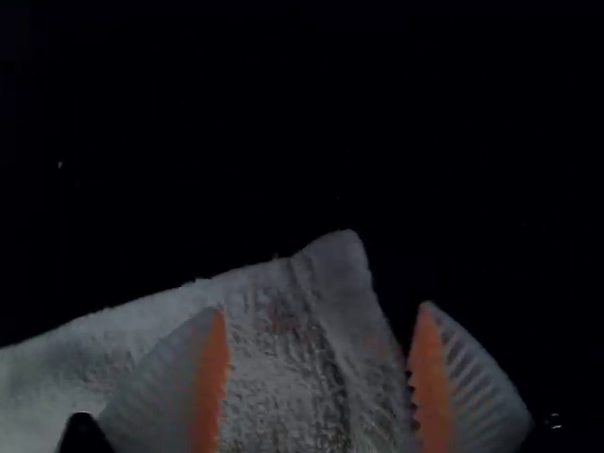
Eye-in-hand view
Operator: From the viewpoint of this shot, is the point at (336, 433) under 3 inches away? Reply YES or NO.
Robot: NO
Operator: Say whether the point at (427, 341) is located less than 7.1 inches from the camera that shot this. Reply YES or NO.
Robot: YES
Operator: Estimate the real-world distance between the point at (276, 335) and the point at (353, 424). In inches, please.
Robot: The real-world distance between the point at (276, 335) and the point at (353, 424) is approximately 1.1 inches.
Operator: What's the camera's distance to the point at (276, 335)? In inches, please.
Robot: The z-distance from the camera to the point at (276, 335) is 4.8 inches.
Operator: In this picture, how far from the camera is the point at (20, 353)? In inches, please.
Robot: In camera coordinates, the point at (20, 353) has a depth of 7.3 inches.
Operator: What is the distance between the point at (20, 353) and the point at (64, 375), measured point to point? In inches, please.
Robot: The direct distance between the point at (20, 353) and the point at (64, 375) works out to 1.2 inches.
